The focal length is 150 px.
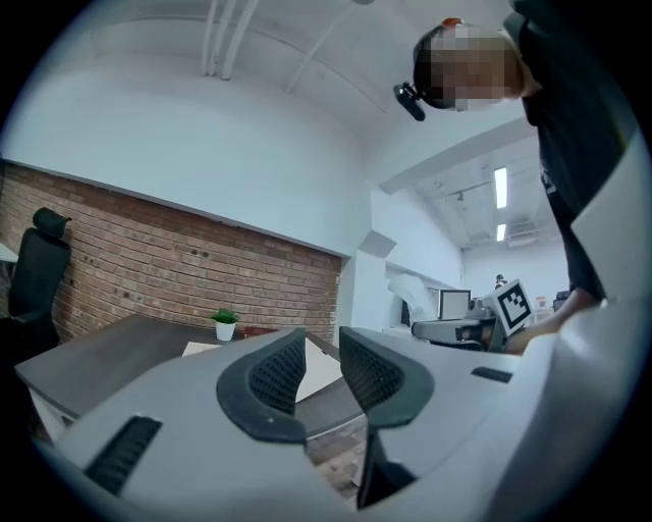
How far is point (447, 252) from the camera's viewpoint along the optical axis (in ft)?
11.050

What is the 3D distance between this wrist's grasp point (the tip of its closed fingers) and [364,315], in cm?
125.5

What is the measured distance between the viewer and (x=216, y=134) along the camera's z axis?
0.778 meters

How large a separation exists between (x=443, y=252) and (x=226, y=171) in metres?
4.137

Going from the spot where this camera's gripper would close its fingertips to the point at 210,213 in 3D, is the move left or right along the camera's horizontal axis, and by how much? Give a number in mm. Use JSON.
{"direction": "left", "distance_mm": 680}

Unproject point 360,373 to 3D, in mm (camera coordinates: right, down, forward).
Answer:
(22, 76, 84)

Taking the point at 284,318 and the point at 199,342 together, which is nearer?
the point at 199,342

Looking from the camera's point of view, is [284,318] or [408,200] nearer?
[284,318]

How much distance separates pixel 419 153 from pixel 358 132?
3.673 ft

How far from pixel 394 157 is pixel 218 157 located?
4.878 ft

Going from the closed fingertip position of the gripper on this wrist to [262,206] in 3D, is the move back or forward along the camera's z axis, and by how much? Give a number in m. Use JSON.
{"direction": "forward", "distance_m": 0.831}

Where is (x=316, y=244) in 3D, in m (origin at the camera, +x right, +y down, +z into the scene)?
(-0.069, -0.095, 1.143)

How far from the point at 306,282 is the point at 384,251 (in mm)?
810

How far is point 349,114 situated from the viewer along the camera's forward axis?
149.9cm

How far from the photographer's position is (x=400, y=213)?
2.021 m

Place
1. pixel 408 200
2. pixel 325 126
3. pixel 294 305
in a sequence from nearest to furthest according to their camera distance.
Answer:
pixel 294 305 → pixel 325 126 → pixel 408 200

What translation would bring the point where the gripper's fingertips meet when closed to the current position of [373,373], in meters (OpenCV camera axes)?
(0.019, 0.013, -0.037)

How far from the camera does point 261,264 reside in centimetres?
102.2

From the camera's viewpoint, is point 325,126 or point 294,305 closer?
point 294,305

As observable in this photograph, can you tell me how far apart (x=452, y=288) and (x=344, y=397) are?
14.716 ft

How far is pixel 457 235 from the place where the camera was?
3.856 m

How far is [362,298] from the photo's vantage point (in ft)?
4.101

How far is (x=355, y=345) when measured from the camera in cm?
9.2

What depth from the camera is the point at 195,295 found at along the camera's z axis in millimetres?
751

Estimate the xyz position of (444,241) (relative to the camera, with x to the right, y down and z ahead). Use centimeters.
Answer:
(301.8, -39.8, 331.8)

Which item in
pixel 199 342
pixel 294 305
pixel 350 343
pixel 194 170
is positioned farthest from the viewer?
pixel 294 305

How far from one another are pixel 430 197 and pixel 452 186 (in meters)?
0.503
